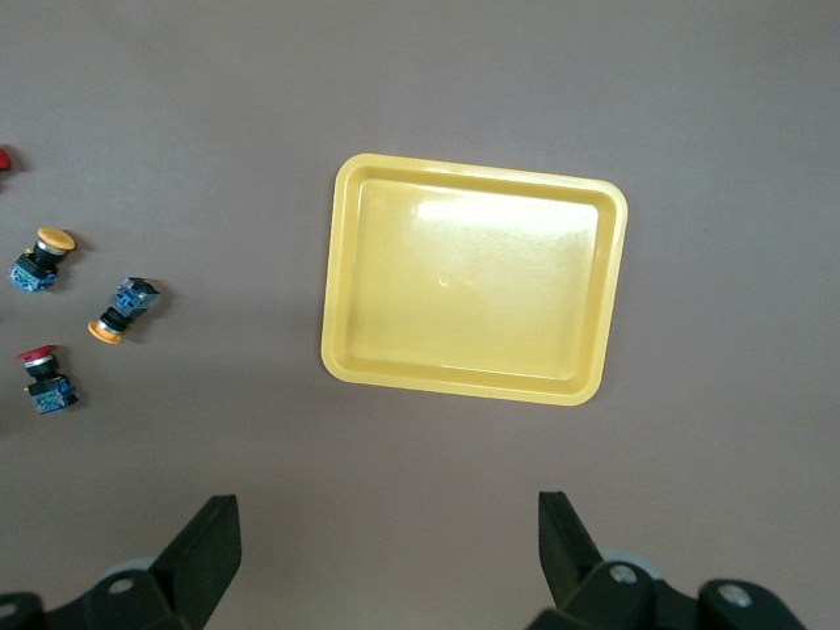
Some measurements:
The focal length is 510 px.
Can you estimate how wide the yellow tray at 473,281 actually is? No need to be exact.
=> About 33cm.
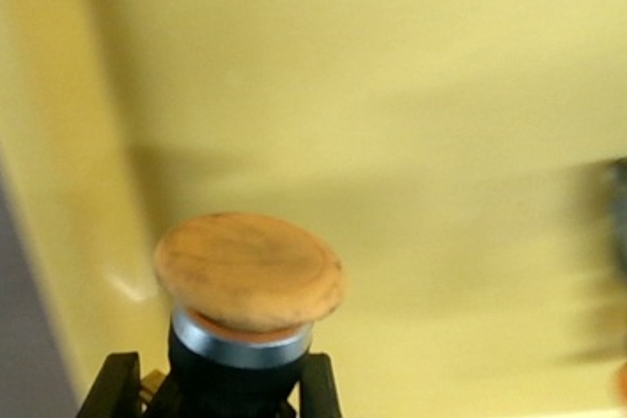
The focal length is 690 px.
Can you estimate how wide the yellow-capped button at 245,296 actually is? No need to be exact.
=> About 4cm.
